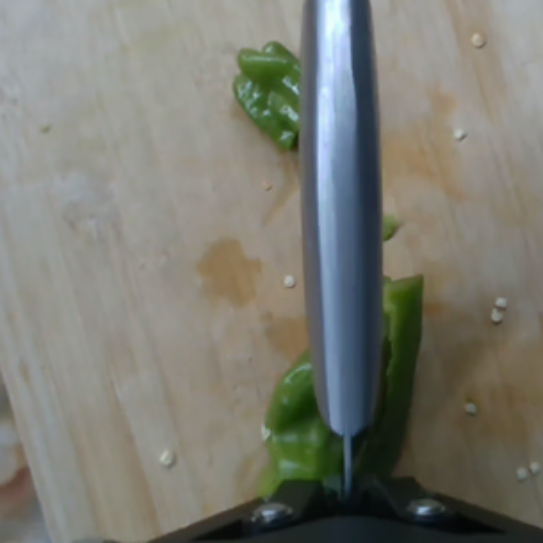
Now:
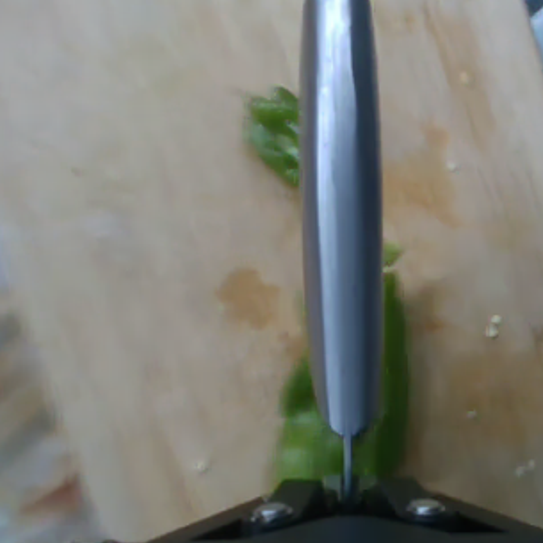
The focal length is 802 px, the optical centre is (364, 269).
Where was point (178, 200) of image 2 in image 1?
[159, 162]
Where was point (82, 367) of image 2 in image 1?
[44, 344]
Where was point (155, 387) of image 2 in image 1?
[124, 368]
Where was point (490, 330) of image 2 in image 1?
[494, 314]
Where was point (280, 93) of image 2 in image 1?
[274, 48]
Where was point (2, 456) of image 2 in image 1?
out of view
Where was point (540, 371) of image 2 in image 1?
out of view
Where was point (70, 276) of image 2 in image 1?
[35, 243]
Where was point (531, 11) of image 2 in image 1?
out of view
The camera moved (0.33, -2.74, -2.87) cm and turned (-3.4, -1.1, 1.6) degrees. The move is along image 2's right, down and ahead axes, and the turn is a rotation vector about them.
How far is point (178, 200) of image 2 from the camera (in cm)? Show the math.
Same point in image 1: (159, 162)
Lens distortion: small
With the camera's turn undone = (159, 162) rotated by (3.4, 1.1, -1.6) degrees = (170, 119)
Parallax in y = 119 - 200 = -81 px
Pixels from centre = 119 - 269 = -150 px
Depth = (focal length * move down - pixels from centre * move ahead) / parallax = (802 * (-2.74) - (-150) * (-2.87)) / (-81) = (-2197.48 - 430.5) / (-81) = -2627.98 / (-81) = 32.4 cm
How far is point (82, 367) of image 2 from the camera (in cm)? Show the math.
Same point in image 1: (44, 344)
Lens distortion: small
With the camera's turn undone = (44, 344) rotated by (3.4, 1.1, -1.6) degrees = (65, 304)
Parallax in y = 304 - 367 = -63 px
Pixels from centre = 304 - 269 = 35 px
Depth = (focal length * move down - pixels from centre * move ahead) / parallax = (802 * (-2.74) - 35 * (-2.87)) / (-63) = (-2197.48 - (-100.45)) / (-63) = -2097.03 / (-63) = 33.3 cm
